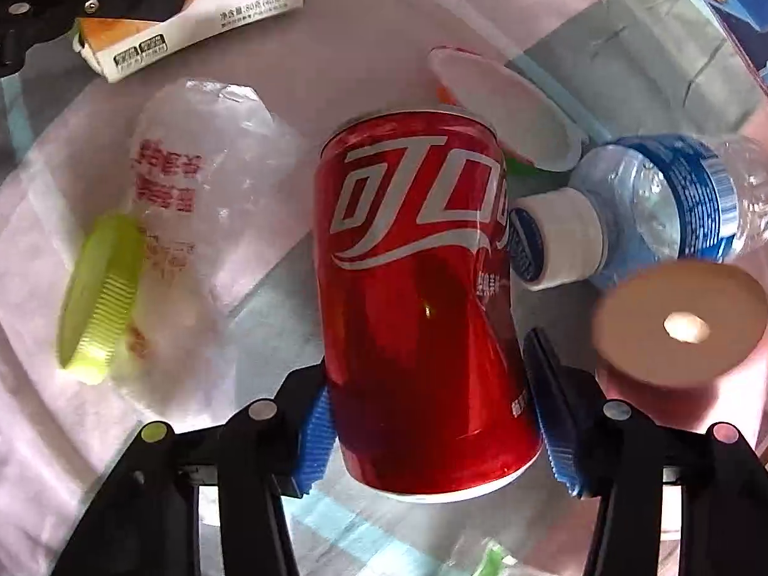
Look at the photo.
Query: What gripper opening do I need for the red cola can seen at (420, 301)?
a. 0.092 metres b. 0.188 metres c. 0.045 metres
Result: c.
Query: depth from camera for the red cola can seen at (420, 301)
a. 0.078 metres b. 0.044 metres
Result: a.
